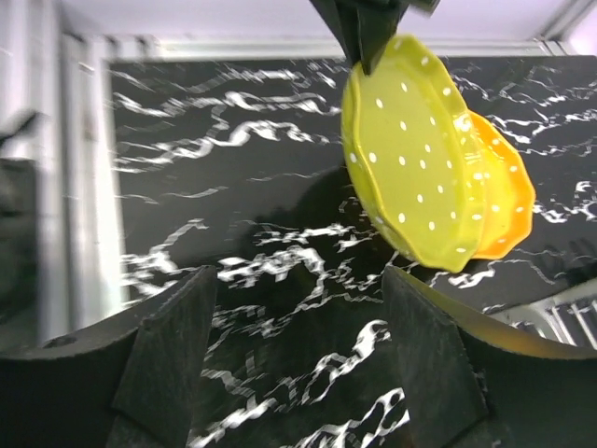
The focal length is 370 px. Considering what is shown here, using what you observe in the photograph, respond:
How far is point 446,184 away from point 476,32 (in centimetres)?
38.7

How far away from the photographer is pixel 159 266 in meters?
0.286

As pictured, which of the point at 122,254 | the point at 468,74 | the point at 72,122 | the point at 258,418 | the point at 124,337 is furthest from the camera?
the point at 468,74

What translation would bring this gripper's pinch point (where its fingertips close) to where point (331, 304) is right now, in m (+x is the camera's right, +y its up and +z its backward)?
(0.026, -0.044, -0.154)

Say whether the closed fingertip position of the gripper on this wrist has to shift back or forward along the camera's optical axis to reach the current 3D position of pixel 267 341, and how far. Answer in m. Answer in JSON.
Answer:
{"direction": "forward", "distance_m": 0.131}

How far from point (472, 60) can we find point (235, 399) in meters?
0.507

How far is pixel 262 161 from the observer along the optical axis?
348mm

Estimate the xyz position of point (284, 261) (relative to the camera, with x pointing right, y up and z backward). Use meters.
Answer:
(-0.015, -0.029, -0.311)

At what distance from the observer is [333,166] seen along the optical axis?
0.364 m

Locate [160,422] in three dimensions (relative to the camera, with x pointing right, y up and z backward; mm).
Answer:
(-36, -50, -93)

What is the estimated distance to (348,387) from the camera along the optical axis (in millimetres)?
279

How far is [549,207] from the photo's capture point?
16.05 inches

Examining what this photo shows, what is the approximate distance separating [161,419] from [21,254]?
230 mm

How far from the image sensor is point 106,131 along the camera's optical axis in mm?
325

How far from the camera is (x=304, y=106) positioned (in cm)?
38.9

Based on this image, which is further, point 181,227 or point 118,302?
point 181,227

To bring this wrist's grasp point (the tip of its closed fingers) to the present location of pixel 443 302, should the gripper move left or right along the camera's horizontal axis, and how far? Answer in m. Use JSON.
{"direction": "right", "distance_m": 0.041}

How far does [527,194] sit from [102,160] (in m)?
0.410

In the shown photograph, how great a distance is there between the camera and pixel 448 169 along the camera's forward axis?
0.330m

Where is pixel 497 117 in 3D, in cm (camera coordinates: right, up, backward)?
(24.5, 13.9, -45.4)

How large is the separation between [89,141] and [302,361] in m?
0.263

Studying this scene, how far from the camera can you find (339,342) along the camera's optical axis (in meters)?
0.292

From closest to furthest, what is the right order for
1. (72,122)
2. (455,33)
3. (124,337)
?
(124,337), (72,122), (455,33)

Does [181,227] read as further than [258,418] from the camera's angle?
Yes

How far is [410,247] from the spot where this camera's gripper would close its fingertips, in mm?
132

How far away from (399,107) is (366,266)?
0.137 m

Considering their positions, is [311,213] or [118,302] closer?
[118,302]
